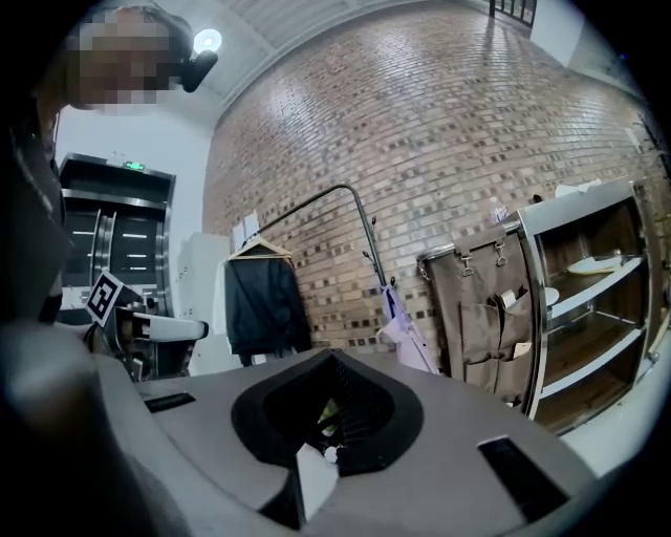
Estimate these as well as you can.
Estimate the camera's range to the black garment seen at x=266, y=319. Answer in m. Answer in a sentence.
Measured from the camera, the black garment seen at x=266, y=319 is 0.953 m away.
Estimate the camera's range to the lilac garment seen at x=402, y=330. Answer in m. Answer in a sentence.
Measured from the camera, the lilac garment seen at x=402, y=330 is 0.506 m away.
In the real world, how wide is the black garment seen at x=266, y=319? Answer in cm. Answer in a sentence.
The black garment seen at x=266, y=319 is roughly 48.2 cm across.
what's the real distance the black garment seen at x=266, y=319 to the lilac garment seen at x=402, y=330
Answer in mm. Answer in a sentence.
The segment joining the black garment seen at x=266, y=319 and the lilac garment seen at x=402, y=330 has a length of 816 mm.
